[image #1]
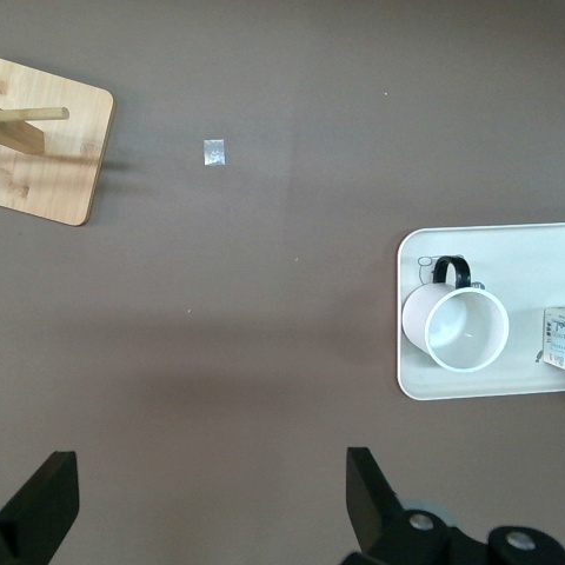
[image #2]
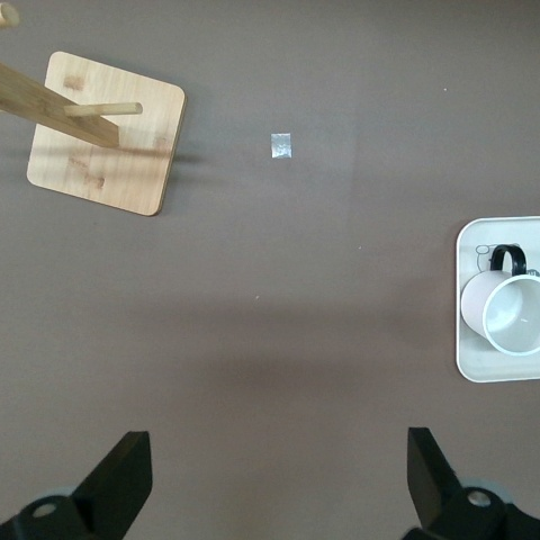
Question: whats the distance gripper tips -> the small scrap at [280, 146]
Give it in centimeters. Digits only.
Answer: 43

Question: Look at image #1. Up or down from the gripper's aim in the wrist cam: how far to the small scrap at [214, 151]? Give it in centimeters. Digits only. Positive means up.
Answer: 19

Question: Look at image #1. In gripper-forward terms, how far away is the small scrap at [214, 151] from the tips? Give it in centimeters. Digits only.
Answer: 39

